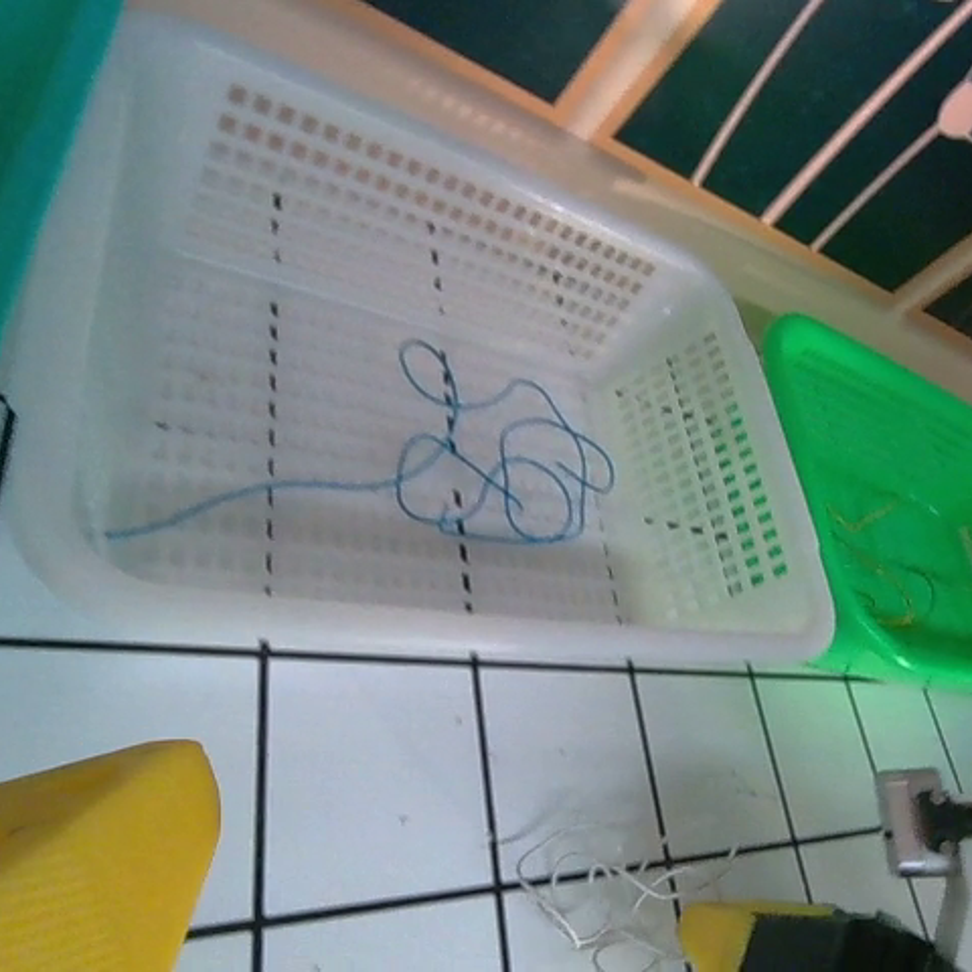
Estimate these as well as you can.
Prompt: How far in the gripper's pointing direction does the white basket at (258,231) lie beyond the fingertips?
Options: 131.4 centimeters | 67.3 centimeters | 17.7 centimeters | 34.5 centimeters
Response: 34.5 centimeters

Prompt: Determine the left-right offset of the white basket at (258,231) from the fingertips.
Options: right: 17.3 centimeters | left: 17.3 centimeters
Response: left: 17.3 centimeters

